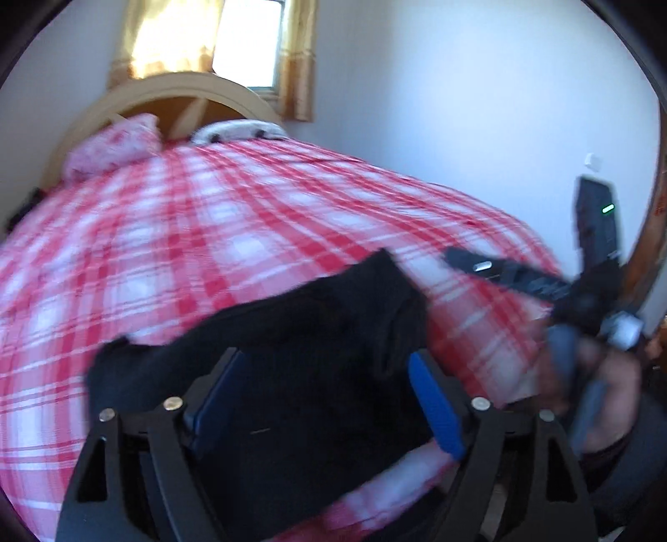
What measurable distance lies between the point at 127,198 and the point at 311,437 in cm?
70.0

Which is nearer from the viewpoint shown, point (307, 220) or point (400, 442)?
point (400, 442)

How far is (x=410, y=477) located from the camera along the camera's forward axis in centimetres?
14.8

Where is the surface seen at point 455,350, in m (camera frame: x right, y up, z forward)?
(0.134, -0.067, 0.233)

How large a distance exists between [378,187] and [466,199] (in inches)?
11.39

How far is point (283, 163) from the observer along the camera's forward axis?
0.810 m

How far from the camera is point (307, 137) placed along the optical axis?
1865 millimetres

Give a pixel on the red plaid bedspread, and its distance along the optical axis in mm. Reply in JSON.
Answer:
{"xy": [208, 233], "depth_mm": 376}

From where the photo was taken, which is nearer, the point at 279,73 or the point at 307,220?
the point at 307,220

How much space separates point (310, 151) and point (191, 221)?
0.862 m

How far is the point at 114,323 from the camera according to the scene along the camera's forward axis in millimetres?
213

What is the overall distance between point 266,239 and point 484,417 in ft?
1.114

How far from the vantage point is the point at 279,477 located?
132 mm

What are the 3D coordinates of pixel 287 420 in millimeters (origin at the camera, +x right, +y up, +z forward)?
(-27, -95, 160)

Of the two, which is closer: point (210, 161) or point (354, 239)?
point (354, 239)

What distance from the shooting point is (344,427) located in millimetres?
163

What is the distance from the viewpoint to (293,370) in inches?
7.23

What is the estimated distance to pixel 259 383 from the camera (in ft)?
0.565
